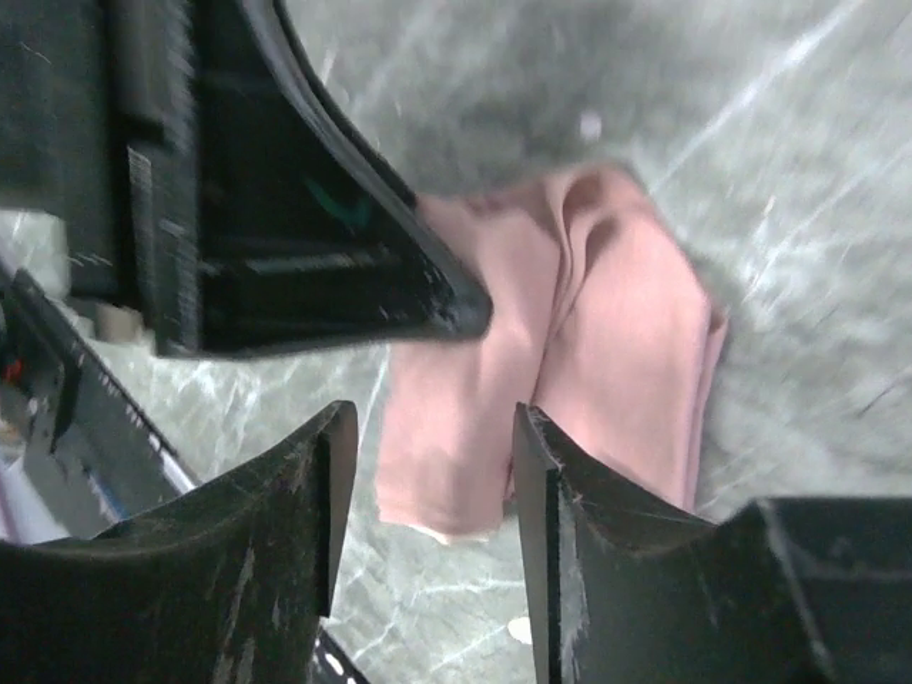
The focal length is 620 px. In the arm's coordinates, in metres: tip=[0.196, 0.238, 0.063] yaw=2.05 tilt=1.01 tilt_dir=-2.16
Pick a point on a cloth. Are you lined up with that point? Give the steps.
Cloth: pixel (597, 348)
Going straight down, the gripper lands at: (538, 396)
Gap right in the picture ~ 0.019 m
Gap up in the picture ~ 0.015 m
Picture right, in the arm's axes = (cos(yaw), sin(yaw)) = (cos(2.05), sin(2.05)) = (-0.461, 0.887)
Picture up, in the arm's axes = (-sin(yaw), cos(yaw)) = (-0.887, -0.461)
Move = gap right * picture right + gap up * picture up = 0.019 * (-0.461, 0.887) + 0.015 * (-0.887, -0.461) = (-0.022, 0.010) m
New position = tip + move = (0.196, 0.238) + (-0.022, 0.010) = (0.174, 0.248) m
Length of the move = sqrt((-0.022)**2 + 0.010**2) = 0.024 m
Lined up (within 0.02 m)? 0.024 >= 0.02, so no
